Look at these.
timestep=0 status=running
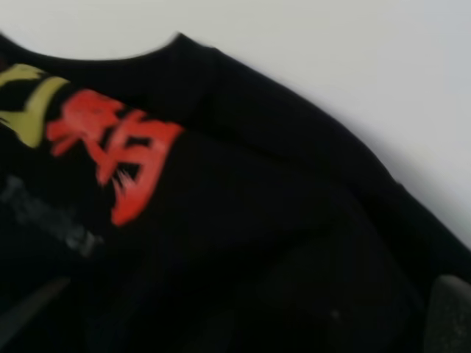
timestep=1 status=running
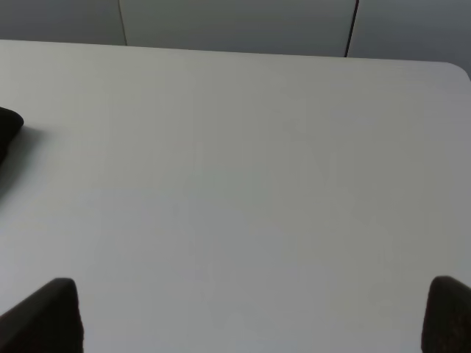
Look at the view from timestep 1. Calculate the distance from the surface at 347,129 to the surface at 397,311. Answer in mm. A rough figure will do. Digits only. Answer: 237
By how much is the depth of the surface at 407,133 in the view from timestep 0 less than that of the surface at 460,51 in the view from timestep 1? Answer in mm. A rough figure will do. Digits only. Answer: 537
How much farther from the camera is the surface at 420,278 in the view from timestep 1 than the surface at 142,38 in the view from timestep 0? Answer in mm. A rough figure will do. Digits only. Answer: 183
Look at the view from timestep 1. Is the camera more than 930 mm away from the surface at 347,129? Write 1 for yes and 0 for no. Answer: 0
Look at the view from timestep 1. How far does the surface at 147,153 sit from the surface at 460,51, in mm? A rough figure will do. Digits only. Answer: 561
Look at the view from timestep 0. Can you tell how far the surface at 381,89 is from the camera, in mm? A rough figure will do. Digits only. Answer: 211
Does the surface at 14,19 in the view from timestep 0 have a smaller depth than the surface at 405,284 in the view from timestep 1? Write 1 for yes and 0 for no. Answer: 1
